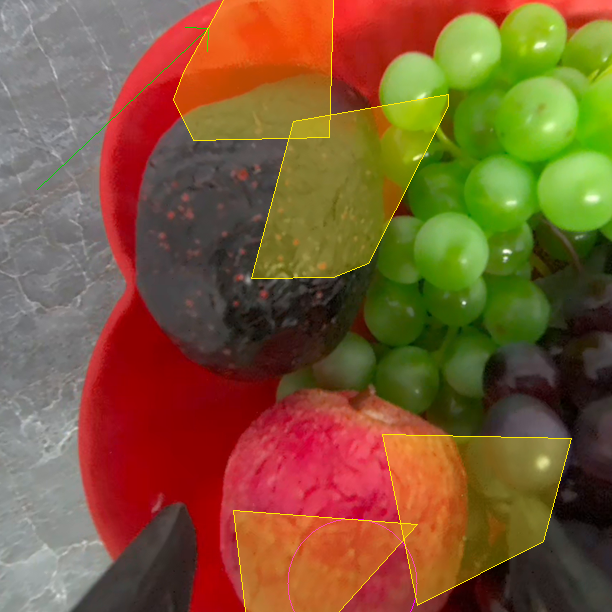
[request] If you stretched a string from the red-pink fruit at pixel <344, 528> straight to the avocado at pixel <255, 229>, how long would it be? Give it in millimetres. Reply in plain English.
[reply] Just about 53 mm.
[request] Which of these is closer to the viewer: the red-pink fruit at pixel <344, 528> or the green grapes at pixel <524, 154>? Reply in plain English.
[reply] Pretty sure it's the red-pink fruit.
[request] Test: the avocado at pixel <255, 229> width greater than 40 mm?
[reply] yes
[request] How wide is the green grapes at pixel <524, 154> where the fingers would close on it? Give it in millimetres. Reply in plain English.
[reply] 18 mm, roughly.
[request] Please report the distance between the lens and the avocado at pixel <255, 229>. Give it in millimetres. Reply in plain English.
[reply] It's about 93 mm away.
